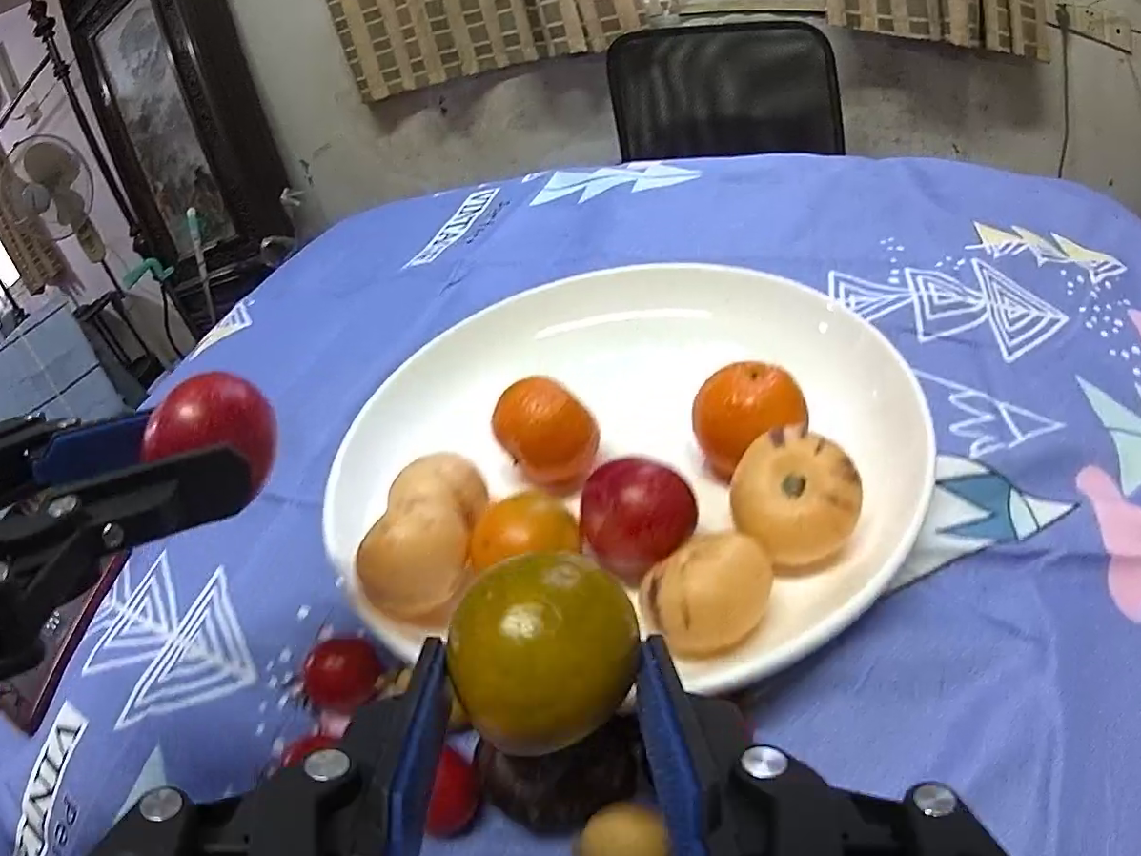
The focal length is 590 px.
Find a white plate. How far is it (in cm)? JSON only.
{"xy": [637, 336], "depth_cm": 30.5}
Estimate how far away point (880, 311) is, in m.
0.285
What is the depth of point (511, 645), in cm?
10.4
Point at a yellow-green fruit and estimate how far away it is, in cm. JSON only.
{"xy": [546, 629], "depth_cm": 10.4}
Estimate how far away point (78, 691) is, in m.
0.239
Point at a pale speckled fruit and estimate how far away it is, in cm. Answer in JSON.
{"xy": [621, 848], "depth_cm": 13.4}
